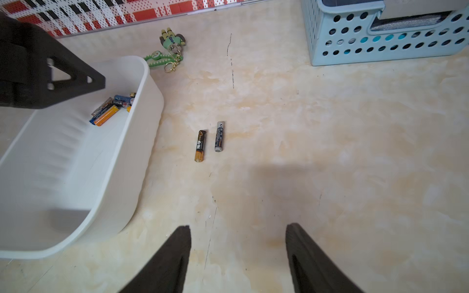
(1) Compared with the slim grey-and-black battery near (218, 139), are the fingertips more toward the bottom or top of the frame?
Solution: Bottom
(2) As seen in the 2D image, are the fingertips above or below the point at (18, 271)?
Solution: Above
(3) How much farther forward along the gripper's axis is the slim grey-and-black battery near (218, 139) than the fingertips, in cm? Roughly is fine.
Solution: Around 15cm
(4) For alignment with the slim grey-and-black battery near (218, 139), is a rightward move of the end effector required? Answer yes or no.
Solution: No
